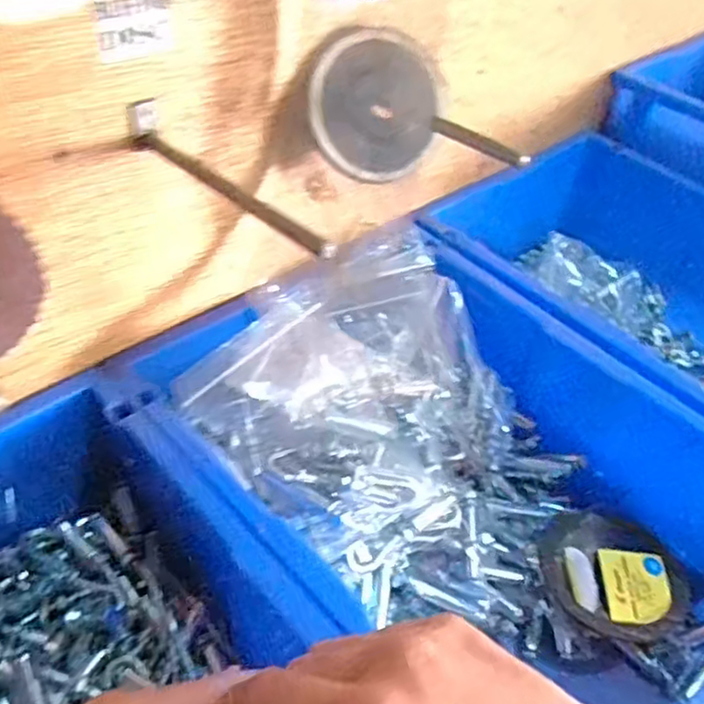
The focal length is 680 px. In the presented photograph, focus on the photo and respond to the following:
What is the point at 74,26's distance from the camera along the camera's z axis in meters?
0.33

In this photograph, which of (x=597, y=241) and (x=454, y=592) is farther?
(x=597, y=241)

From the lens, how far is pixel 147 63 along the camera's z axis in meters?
0.36

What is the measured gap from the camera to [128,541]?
475 millimetres

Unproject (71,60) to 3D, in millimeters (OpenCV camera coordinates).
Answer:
(-137, -142, 332)

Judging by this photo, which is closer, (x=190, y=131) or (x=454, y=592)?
(x=190, y=131)

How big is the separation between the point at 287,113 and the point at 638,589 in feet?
1.34

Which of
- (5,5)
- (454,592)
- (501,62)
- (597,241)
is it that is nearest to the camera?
(5,5)

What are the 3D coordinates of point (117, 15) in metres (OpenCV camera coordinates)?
(-0.116, -0.166, 0.335)

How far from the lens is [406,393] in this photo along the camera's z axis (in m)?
0.49

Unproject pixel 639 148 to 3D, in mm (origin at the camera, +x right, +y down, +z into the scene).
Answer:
(305, -215, 721)

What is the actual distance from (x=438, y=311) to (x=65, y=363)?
0.27 m

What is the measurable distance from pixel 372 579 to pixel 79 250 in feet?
0.96

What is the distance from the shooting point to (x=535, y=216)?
783 millimetres

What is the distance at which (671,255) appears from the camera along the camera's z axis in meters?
0.74

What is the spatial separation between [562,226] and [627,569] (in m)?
0.42

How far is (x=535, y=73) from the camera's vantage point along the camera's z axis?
24.55 inches

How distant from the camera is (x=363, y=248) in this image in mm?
575

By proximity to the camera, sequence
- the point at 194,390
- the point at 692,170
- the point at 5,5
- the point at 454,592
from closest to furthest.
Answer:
the point at 5,5 → the point at 194,390 → the point at 454,592 → the point at 692,170

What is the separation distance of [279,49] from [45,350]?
0.776 ft

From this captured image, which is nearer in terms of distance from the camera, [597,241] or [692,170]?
[692,170]

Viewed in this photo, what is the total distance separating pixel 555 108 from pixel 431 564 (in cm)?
47.3

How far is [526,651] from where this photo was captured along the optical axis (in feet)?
1.64
